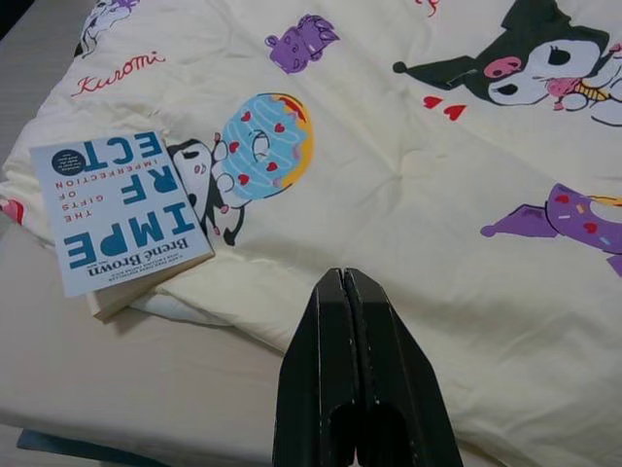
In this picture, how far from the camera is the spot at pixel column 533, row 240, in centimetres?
~29.4 cm
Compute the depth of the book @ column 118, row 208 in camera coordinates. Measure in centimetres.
~43.2 cm
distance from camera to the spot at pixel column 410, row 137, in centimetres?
~40.6 cm
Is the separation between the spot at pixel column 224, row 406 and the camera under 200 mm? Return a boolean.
false
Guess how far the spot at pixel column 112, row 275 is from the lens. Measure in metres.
~0.389 m
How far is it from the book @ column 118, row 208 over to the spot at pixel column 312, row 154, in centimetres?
~22.0 cm
